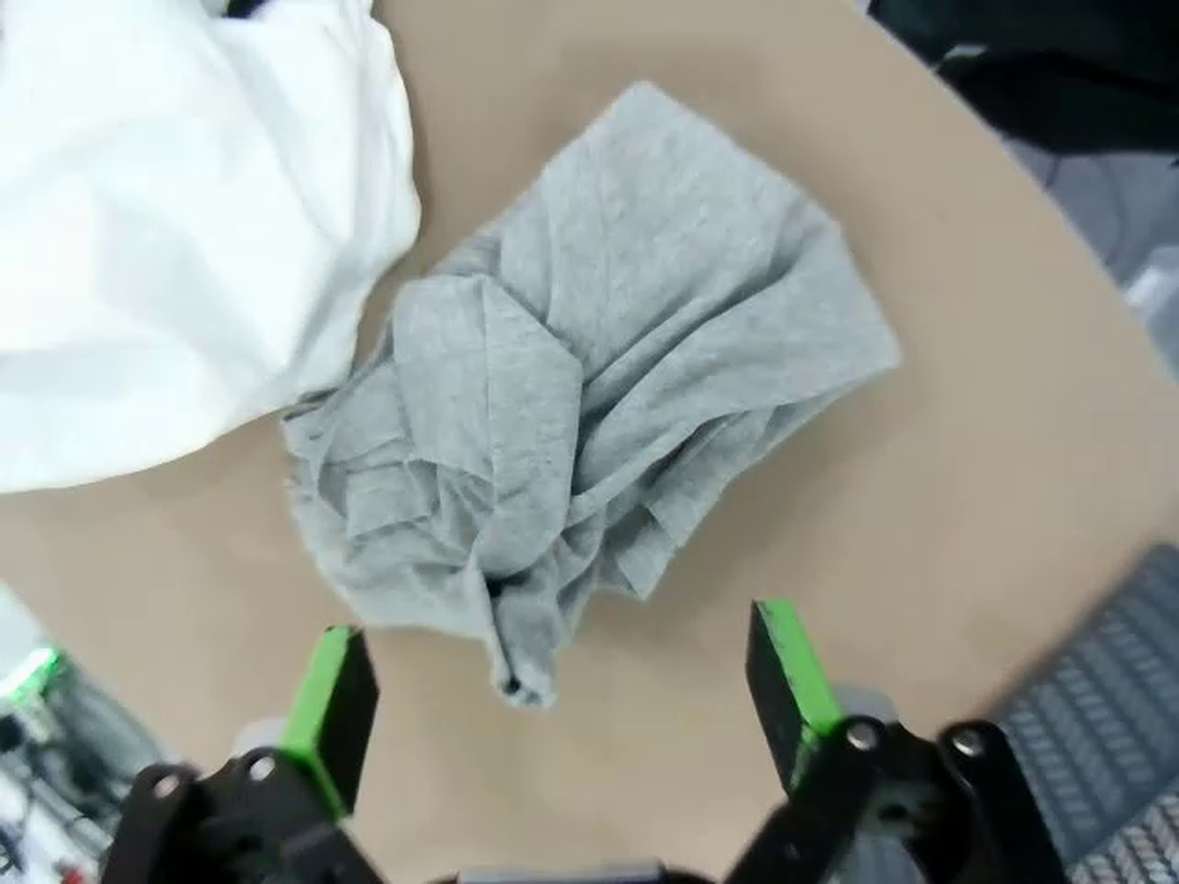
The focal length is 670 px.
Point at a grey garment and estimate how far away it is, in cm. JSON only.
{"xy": [566, 391], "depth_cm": 22.6}
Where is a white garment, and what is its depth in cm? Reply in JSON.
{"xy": [210, 197], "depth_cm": 16.8}
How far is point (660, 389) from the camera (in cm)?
22.4
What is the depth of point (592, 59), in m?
0.234
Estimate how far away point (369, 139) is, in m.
0.215
